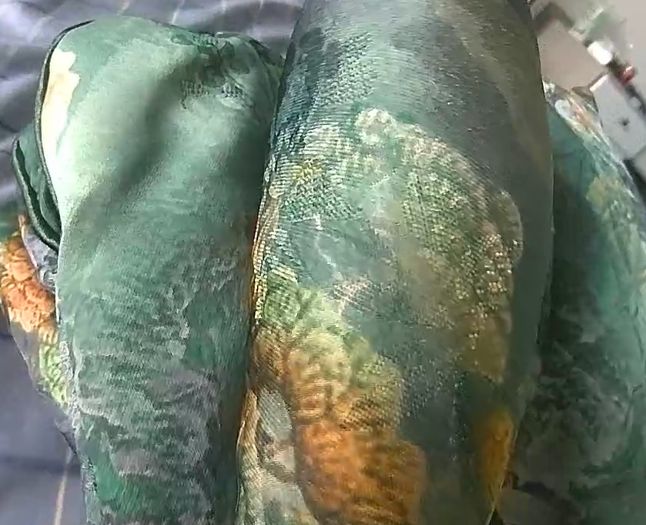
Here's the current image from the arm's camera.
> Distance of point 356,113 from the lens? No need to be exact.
Close to 3 inches.
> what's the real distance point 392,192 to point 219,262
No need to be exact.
Approximately 1 inch.
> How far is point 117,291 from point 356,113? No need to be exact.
They're about 2 inches apart.
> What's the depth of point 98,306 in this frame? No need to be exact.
It's 3 inches away.
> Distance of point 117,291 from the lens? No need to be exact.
3 inches or so.
